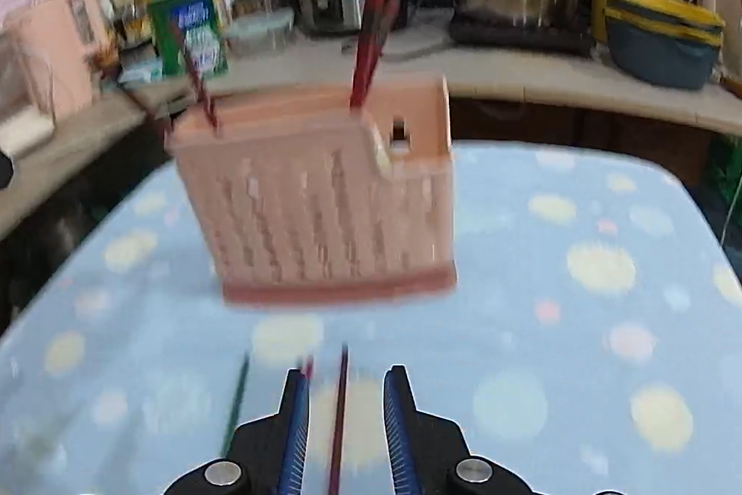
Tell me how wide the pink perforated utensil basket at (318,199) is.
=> 17.7cm
